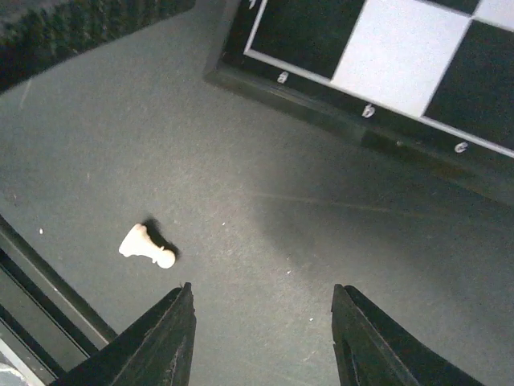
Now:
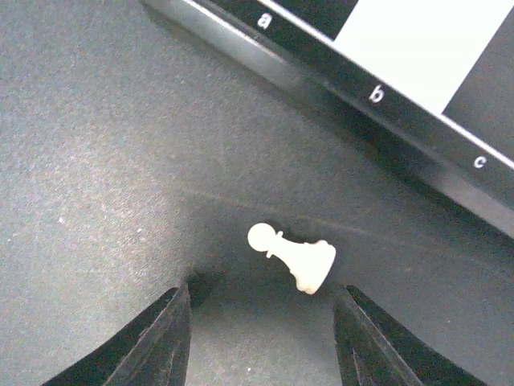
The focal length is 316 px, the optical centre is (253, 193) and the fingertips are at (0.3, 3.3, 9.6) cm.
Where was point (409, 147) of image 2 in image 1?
[402, 144]
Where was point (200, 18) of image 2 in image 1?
[241, 82]
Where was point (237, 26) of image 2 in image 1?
[265, 83]
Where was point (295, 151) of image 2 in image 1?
[324, 156]
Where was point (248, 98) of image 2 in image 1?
[283, 125]
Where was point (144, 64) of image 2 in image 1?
[213, 114]
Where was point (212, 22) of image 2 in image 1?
[249, 84]
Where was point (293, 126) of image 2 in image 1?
[318, 139]
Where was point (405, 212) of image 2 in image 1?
[416, 191]
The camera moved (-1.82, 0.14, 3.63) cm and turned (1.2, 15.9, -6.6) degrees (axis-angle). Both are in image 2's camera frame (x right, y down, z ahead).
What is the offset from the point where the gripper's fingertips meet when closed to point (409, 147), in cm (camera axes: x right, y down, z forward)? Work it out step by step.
Match in image 1: (402, 144)
Lens distortion: small
Corrected for the turn = (402, 144) rotated by (-1.2, -15.9, 6.6) degrees = (309, 166)
Shift in x = 309 - 409 = -100 px
Pixels from centre = 309 - 253 = 56 px
Depth = (focal length * move right - pixels from centre * move ahead) / shift = (316 * (-1.82) - 56 * 3.63) / (-100) = (-575.12 - 203.28) / (-100) = -778.4 / (-100) = 7.8 cm
Right of the camera = (x - centre x) * depth / focal length = (409 - 253) * 7.8 / 316 = 3.9 cm
Down from the camera = (y - centre y) * depth / focal length = (147 - 193) * 7.8 / 316 = -1.1 cm
Offset = (right, down, depth) - fingertips = (3.9, -1.1, 7.8) - (0.3, 3.3, 9.6) = (3.6, -4.4, -1.8) cm
Would closing now pinch that exact spot? no
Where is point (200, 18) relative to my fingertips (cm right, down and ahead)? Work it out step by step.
Match in image 1: (241, 82)
Lens distortion: small
Corrected for the turn = (241, 82) rotated by (-1.2, -15.9, 6.6) degrees = (164, 79)
Shift in y = 79 - 18 = 61 px
Pixels from centre = 79 - 193 = -114 px
Depth = (focal length * move down - pixels from centre * move ahead) / shift = (316 * 0.14 - (-114) * 3.63) / 61 = (44.24 - (-413.82)) / 61 = 458.06 / 61 = 7.5 cm
Right of the camera = (x - centre x) * depth / focal length = (200 - 253) * 7.5 / 316 = -1.3 cm
Down from the camera = (y - centre y) * depth / focal length = (18 - 193) * 7.5 / 316 = -4.2 cm
Offset = (right, down, depth) - fingertips = (-1.3, -4.2, 7.5) - (0.3, 3.3, 9.6) = (-1.6, -7.5, -2.1) cm
Would closing now pinch that exact spot? no
